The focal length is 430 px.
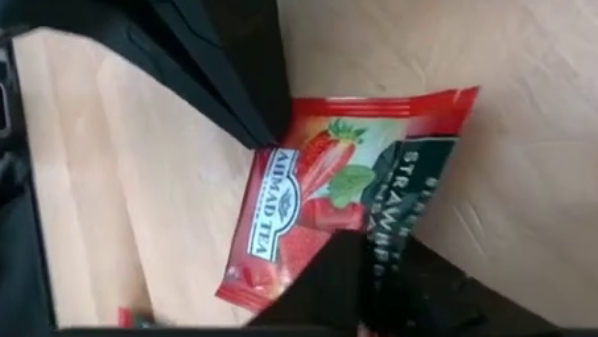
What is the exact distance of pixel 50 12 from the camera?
0.416 feet

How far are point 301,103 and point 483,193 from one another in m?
0.065

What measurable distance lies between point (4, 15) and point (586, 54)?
5.93 inches

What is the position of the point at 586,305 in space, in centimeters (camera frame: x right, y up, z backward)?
(6.1, -2.9, -8.7)

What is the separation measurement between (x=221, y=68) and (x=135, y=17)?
0.027 meters

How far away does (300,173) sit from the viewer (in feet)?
0.449

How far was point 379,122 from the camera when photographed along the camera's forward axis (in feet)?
0.393

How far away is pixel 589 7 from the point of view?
90 millimetres

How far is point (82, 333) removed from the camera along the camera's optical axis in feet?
0.124

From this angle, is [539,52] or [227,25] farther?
[227,25]

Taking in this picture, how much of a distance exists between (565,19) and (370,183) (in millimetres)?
60

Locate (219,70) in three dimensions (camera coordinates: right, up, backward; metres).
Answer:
(-0.023, 0.029, -0.131)

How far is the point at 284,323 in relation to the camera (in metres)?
0.061

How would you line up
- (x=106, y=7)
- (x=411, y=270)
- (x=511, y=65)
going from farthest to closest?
(x=106, y=7) → (x=511, y=65) → (x=411, y=270)

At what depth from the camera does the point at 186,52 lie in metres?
0.133

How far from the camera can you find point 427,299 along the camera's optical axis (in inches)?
2.69

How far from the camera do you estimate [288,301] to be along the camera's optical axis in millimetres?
68

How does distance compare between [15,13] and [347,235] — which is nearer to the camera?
[347,235]

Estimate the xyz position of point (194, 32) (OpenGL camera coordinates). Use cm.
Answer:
(-3.0, 3.9, -12.7)

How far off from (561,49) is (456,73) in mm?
25

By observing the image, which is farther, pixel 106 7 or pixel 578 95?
pixel 106 7

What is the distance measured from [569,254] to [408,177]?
0.126 ft

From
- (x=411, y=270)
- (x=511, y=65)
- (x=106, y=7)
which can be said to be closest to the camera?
(x=411, y=270)
